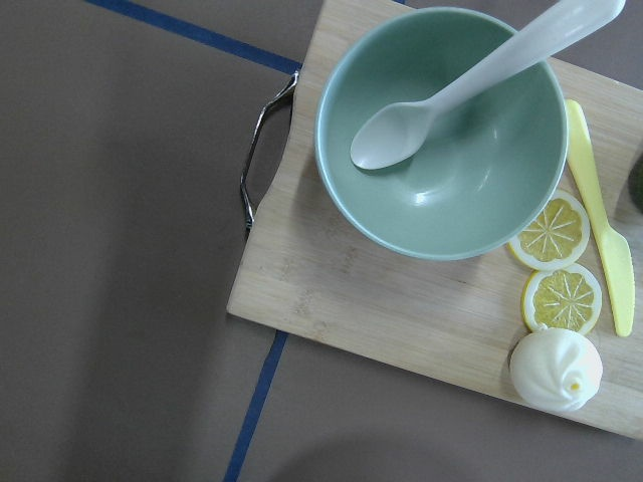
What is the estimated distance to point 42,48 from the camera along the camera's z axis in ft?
1.043

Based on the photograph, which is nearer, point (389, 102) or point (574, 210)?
point (389, 102)

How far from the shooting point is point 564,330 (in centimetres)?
31.5

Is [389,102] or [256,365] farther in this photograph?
[256,365]

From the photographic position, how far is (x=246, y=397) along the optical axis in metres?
0.337

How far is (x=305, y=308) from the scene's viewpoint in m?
0.325

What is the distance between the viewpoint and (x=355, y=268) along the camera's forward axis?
1.064 feet

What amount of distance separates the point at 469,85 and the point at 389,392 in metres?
0.216

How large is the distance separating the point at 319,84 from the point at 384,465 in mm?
277

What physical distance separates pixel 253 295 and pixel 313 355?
6.3 cm

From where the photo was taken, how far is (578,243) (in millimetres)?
329

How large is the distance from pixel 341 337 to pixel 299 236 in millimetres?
78

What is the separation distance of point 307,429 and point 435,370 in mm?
102

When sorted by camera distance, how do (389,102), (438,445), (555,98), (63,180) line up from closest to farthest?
1. (555,98)
2. (389,102)
3. (63,180)
4. (438,445)

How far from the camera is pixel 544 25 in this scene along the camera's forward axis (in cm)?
23.6

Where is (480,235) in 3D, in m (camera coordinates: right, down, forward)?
(0.090, -0.002, 0.265)

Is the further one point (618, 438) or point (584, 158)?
point (618, 438)

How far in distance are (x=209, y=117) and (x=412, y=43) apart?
0.476ft

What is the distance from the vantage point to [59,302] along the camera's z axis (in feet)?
1.077

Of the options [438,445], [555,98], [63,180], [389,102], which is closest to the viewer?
[555,98]

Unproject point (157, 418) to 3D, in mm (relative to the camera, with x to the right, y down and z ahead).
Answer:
(-120, 129, 336)

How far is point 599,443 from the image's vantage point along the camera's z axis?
0.349 m

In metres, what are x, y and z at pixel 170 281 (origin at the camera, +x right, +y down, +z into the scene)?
(-0.108, 0.030, 0.330)
